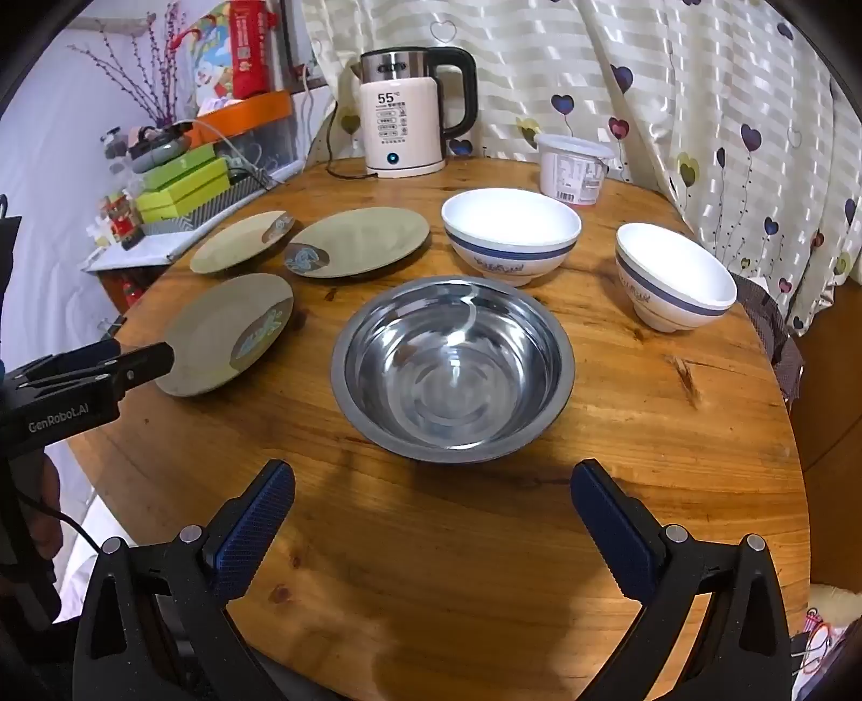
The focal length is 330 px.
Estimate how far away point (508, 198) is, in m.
0.270
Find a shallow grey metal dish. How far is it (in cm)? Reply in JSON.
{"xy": [447, 368], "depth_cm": 21.2}
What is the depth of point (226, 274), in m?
0.328
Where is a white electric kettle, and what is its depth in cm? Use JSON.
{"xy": [405, 137], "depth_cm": 44.3}
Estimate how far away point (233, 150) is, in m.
0.536
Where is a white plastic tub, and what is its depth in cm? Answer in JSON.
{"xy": [572, 164], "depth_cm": 34.4}
